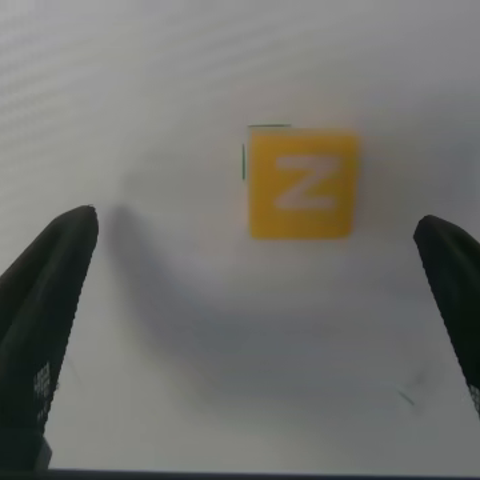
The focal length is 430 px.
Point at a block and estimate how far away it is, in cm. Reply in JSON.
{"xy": [303, 160], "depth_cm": 11.6}
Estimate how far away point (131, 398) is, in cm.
16.5
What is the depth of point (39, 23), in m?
0.115
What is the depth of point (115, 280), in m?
0.146
